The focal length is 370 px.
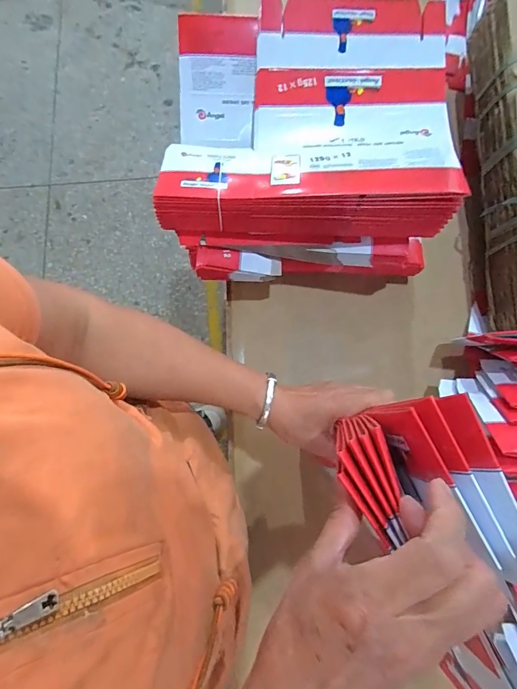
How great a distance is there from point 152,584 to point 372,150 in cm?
48.0

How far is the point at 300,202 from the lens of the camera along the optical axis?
16.71 inches

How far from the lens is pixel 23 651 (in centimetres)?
13.9

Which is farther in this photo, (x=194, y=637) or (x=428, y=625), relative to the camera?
(x=194, y=637)

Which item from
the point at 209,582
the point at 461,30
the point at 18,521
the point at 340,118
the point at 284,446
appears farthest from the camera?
the point at 461,30

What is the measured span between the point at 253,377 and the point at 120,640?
0.242 meters

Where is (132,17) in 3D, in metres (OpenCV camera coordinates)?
(-0.511, -1.330, 1.470)

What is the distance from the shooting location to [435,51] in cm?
46.3

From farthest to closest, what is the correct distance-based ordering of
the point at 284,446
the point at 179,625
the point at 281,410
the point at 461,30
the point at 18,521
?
1. the point at 461,30
2. the point at 284,446
3. the point at 281,410
4. the point at 179,625
5. the point at 18,521

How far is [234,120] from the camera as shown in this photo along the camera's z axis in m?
0.490

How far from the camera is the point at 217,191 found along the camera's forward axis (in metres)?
0.419

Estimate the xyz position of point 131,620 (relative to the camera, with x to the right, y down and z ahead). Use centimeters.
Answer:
(-5.4, 11.8, 16.5)

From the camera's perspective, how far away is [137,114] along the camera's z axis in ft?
4.633

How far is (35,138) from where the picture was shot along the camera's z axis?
1397mm

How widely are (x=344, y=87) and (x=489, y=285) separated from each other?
0.341 m

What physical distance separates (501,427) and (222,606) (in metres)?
0.360

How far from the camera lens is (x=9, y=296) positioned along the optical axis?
0.228 m

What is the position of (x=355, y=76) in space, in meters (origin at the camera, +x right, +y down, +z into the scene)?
(0.124, -0.342, 0.466)

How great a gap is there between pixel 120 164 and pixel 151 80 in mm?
386

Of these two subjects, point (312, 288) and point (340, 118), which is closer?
point (340, 118)

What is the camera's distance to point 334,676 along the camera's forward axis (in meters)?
0.175

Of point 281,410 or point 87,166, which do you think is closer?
point 281,410

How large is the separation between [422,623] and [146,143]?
1542 millimetres
